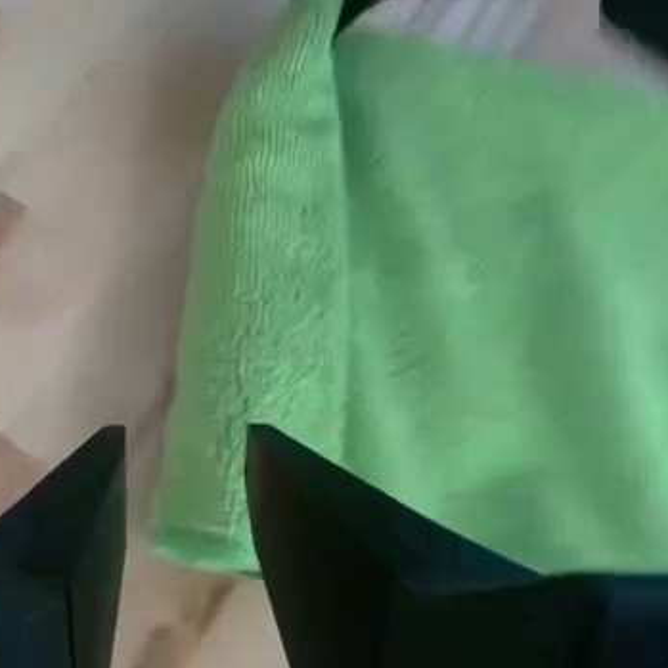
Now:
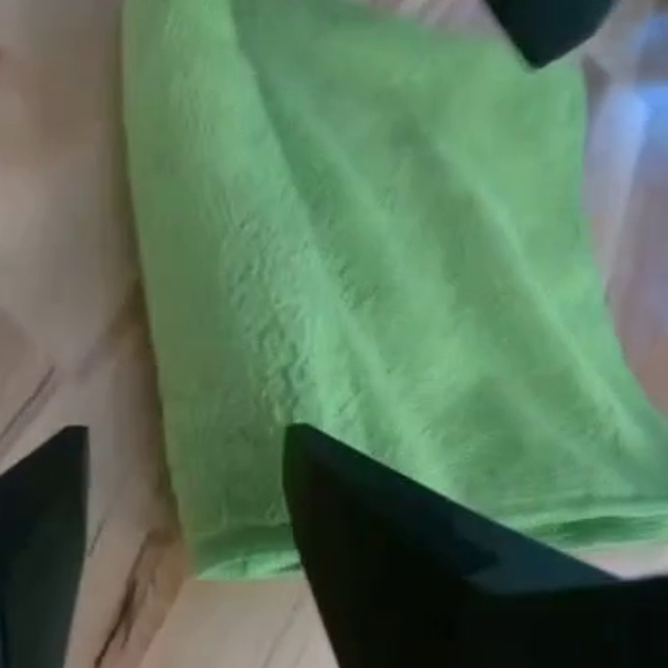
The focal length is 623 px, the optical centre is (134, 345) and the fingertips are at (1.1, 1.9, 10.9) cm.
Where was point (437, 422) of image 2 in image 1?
[451, 496]
